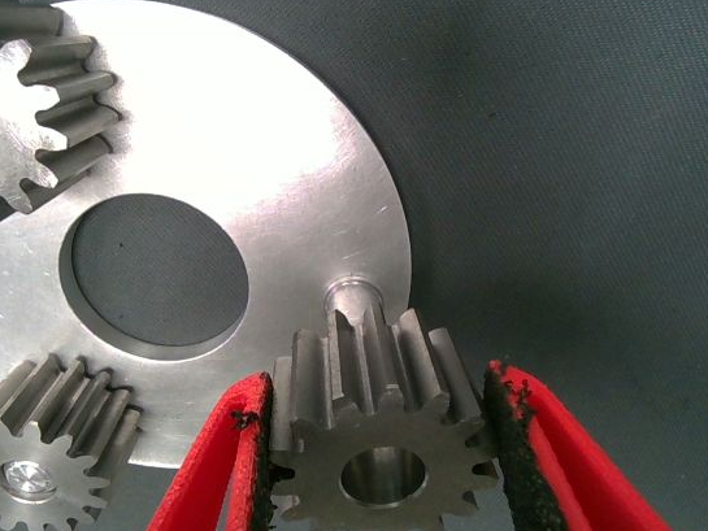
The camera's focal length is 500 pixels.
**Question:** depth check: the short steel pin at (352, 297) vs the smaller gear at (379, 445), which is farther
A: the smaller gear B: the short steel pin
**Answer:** B: the short steel pin

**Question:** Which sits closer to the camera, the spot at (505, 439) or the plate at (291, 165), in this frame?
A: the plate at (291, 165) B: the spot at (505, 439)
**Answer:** B: the spot at (505, 439)

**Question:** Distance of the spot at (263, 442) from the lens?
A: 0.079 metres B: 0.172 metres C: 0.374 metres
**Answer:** A: 0.079 metres

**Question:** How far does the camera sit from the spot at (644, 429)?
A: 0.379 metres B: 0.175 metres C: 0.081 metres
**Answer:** B: 0.175 metres

